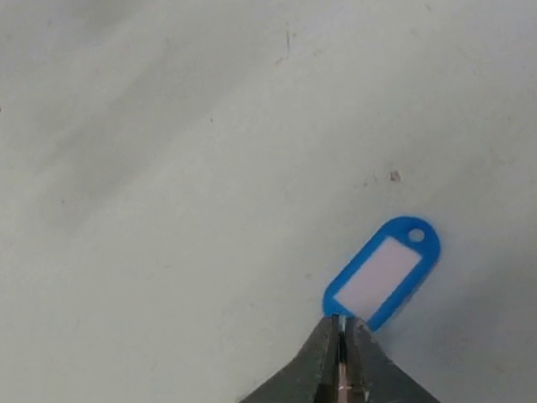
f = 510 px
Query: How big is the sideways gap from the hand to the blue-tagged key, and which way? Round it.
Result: 0.02 m to the right
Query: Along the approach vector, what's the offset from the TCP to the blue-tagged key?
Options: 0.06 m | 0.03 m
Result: 0.03 m
